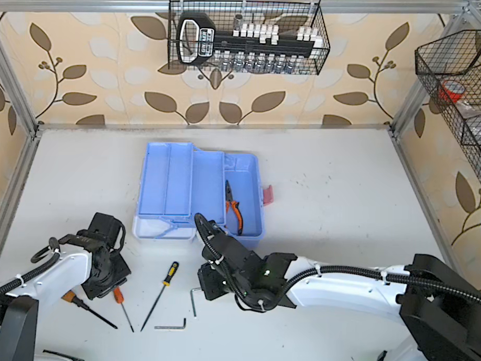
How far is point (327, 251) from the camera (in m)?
0.963
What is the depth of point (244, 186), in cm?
107.3
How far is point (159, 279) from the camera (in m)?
0.912
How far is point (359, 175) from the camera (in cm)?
110.8
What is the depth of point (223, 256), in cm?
64.3
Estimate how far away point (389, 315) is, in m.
0.484
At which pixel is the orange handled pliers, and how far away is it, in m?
(230, 204), 1.032 m
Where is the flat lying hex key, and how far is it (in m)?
(183, 327), 0.842 m
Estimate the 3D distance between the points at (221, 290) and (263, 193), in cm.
32.4
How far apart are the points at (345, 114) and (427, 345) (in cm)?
88.9
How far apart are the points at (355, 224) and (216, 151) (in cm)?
41.1
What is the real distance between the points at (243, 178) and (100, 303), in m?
0.501
